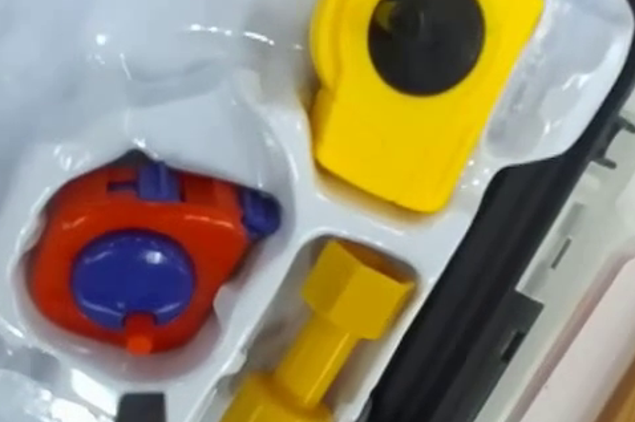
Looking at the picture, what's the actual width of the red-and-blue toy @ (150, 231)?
2.0 inches
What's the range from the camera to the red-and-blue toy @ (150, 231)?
10.3 inches
